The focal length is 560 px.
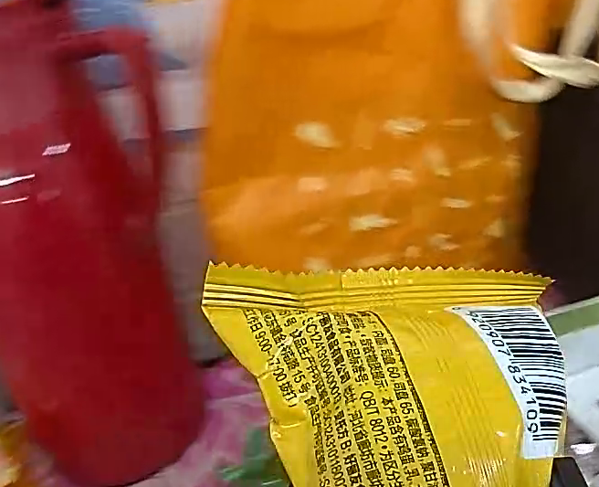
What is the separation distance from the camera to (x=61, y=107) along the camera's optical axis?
26.7 cm

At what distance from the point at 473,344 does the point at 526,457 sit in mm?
26

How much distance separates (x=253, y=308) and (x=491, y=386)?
0.166 feet

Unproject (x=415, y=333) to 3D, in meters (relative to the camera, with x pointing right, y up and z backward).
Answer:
(0.023, -0.018, -0.111)

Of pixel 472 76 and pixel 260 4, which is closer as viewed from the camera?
pixel 260 4

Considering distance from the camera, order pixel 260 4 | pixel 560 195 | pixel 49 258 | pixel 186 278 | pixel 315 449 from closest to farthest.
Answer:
1. pixel 315 449
2. pixel 260 4
3. pixel 49 258
4. pixel 560 195
5. pixel 186 278

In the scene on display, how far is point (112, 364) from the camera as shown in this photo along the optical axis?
312mm

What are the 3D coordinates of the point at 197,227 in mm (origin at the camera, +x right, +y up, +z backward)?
(-77, 13, -419)

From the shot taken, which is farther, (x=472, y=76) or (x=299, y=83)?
(x=472, y=76)

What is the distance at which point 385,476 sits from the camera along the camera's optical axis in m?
0.09

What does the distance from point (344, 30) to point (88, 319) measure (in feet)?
0.67

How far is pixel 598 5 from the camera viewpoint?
0.31m

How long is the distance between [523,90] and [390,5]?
0.11 metres

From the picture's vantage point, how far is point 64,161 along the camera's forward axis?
0.27 meters

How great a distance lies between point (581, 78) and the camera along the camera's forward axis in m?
0.30

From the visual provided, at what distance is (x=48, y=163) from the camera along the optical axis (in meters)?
0.27

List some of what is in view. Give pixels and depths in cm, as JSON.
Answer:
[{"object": "yellow snack bag", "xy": [410, 461], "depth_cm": 9.4}]

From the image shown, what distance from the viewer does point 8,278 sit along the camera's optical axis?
277 mm
